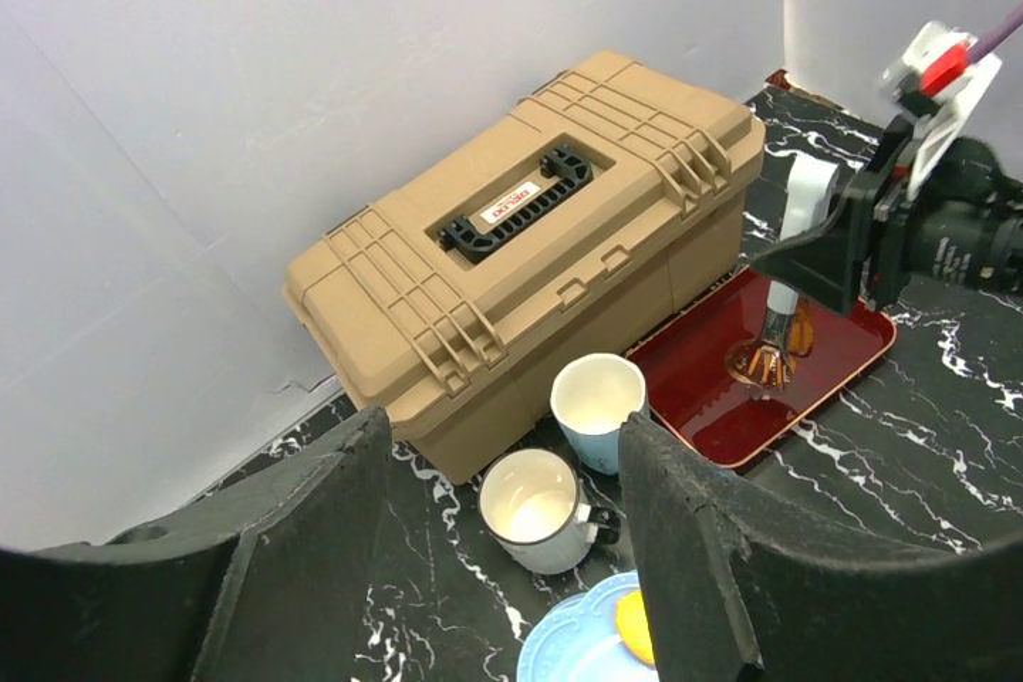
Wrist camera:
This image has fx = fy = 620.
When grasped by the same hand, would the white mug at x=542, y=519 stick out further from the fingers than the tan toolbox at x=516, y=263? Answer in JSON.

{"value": "no"}

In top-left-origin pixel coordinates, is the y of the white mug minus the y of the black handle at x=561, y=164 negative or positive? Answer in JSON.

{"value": "positive"}

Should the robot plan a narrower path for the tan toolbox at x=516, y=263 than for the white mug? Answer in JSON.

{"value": "no"}

